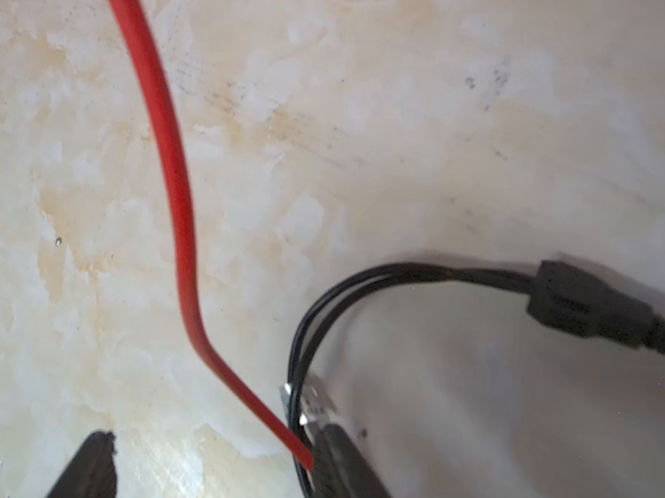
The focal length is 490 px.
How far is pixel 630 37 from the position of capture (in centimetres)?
14.6

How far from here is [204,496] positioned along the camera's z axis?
15.6 cm

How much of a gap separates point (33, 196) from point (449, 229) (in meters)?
0.176

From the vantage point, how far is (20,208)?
0.200 m

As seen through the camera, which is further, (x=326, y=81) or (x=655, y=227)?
(x=326, y=81)

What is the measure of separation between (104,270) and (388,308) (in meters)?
0.109

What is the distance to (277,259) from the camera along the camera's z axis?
162 mm

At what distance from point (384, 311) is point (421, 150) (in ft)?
0.154

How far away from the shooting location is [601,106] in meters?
0.145

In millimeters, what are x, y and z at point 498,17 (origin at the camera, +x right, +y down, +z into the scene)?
(49, -67, 156)

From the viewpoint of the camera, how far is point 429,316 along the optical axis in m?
0.148

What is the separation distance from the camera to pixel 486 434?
14.0cm

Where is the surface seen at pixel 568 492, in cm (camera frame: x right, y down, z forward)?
(5.0, 5.0, 13.4)

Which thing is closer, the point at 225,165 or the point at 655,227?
the point at 655,227

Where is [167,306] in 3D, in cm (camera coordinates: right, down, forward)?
(-6.0, 1.9, 17.0)

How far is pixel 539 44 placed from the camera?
152 mm

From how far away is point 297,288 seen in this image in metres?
0.159

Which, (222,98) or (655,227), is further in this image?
(222,98)

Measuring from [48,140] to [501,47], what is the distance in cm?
18.9

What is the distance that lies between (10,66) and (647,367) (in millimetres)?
280
